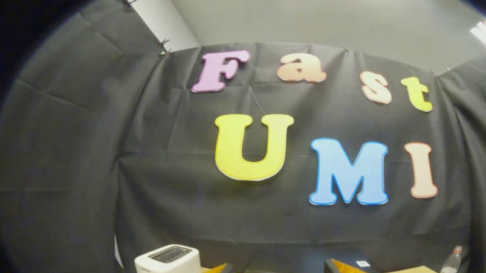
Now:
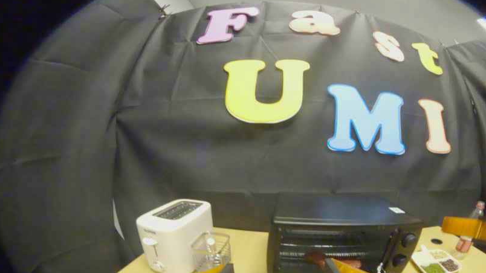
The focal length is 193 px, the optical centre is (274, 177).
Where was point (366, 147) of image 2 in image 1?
[347, 200]
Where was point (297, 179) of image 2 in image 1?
[279, 230]
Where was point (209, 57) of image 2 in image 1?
[202, 108]
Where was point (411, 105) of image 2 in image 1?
[396, 152]
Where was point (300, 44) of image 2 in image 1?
[286, 95]
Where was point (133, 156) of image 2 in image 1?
[133, 199]
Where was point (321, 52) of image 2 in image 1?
[307, 102]
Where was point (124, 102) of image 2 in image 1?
[125, 147]
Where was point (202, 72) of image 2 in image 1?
[196, 124]
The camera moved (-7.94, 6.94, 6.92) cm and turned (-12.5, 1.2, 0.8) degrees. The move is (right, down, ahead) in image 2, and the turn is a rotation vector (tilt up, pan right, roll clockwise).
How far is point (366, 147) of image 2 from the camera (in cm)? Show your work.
Match in image 1: (347, 200)
Lens distortion: too large to triangulate
Depth by eye: about 71.5 cm
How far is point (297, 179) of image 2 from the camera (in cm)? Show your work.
Match in image 1: (279, 230)
Lens distortion: too large to triangulate
Depth by eye: about 73.5 cm
